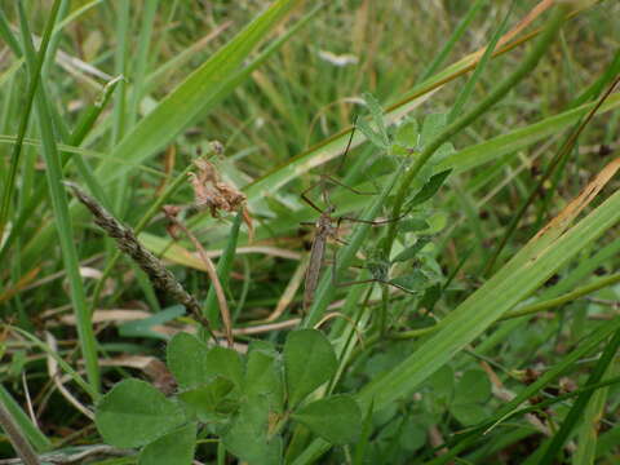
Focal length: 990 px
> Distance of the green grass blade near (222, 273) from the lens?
Roughly 22.2 cm.
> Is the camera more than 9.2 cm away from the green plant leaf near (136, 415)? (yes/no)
Yes.
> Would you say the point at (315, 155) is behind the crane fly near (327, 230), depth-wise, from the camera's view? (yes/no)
Yes.
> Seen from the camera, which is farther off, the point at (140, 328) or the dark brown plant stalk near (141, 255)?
The point at (140, 328).
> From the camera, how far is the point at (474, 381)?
Roughly 24.7 cm.
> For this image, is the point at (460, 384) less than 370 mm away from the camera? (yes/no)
Yes.
